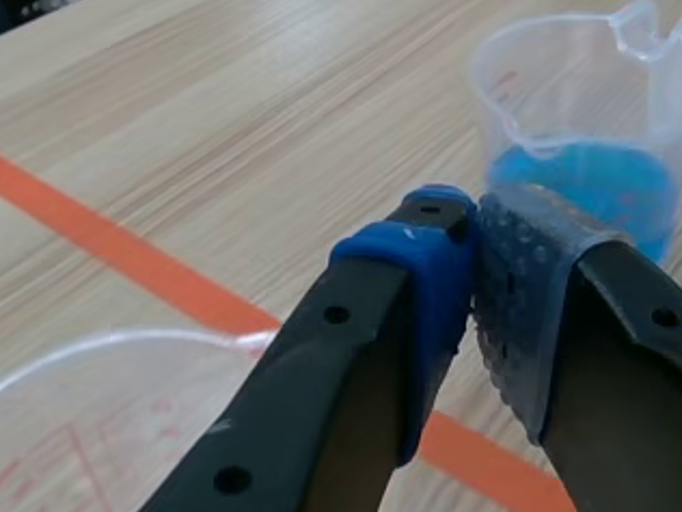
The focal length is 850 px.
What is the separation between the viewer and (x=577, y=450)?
4.37 inches

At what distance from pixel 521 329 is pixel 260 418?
0.054 meters

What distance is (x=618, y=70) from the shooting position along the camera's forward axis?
34.6cm

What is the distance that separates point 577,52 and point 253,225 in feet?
0.526

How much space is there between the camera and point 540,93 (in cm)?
35.3

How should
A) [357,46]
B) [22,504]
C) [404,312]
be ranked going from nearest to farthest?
[404,312] → [22,504] → [357,46]

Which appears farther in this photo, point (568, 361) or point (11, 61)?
point (11, 61)

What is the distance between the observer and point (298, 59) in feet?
1.650

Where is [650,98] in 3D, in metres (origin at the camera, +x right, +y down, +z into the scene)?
(0.129, -0.066, 0.345)

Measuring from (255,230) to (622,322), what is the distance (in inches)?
11.92

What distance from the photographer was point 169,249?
14.97 inches

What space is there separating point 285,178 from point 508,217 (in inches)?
11.75

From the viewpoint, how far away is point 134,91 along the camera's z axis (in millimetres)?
487

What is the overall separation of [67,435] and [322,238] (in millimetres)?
179

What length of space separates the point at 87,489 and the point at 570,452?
0.149 metres

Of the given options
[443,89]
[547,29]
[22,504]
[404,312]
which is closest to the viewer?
[404,312]

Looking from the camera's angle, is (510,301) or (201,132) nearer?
(510,301)

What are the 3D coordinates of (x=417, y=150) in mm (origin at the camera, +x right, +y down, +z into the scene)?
(39, -53, 425)

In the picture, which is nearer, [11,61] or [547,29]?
[547,29]

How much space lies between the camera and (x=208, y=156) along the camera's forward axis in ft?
1.421

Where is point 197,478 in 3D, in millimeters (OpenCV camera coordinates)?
(-12, 19, 73)

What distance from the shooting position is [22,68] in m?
0.514

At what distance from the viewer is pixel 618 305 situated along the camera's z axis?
95 millimetres
